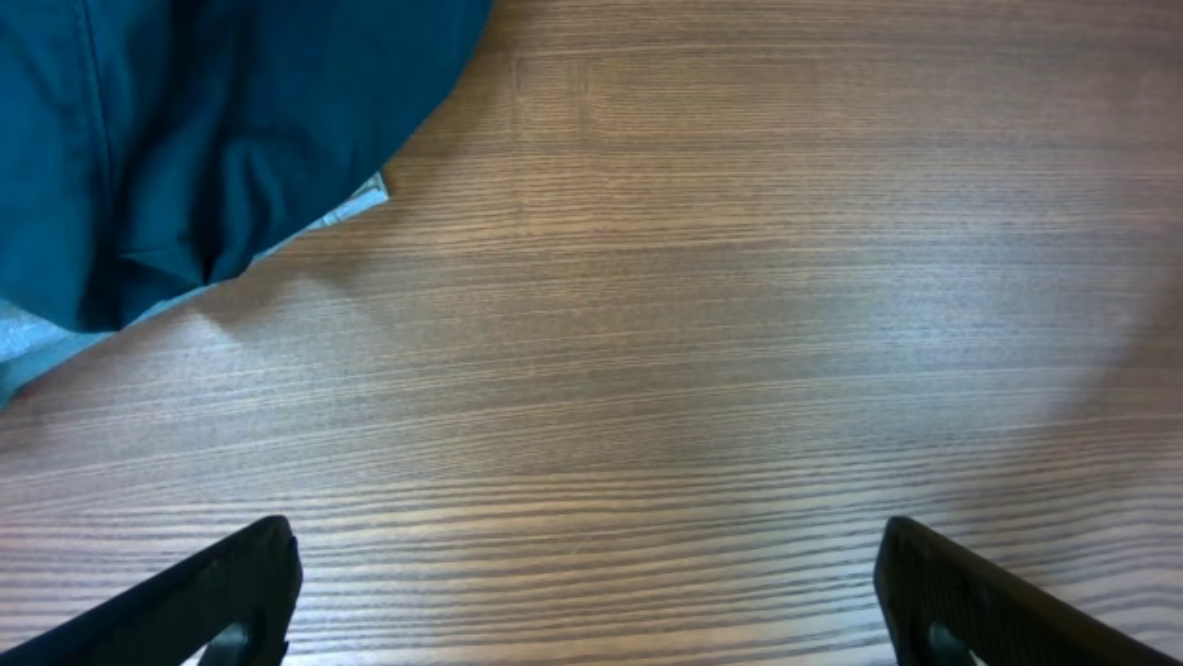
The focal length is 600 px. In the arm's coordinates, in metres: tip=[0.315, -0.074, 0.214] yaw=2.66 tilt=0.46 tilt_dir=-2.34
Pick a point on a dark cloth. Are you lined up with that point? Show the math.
Dark cloth: pixel (207, 113)
Going straight down, the gripper lands at: (529, 389)
Gap right in the picture ≈ -0.118 m
Gap up in the picture ≈ 0.107 m
Picture right, in the arm's axes = (cos(yaw), sin(yaw)) = (cos(2.66), sin(2.66)) = (-0.886, 0.463)
Picture up, in the arm's axes = (-sin(yaw), cos(yaw)) = (-0.463, -0.886)
Move = gap right × picture right + gap up × picture up = -0.118 × (-0.886, 0.463) + 0.107 × (-0.463, -0.886) = (0.055, -0.149) m
New position = tip + move = (0.315, -0.074) + (0.055, -0.149) = (0.370, -0.223) m
Distance to move = √(0.055² + (-0.149)²) = 0.159 m
Lined up (within 0.02 m)? 0.159 ≥ 0.02, so no
